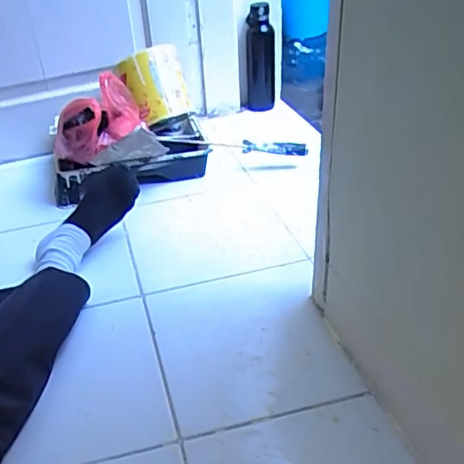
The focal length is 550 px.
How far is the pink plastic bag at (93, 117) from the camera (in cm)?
110.2
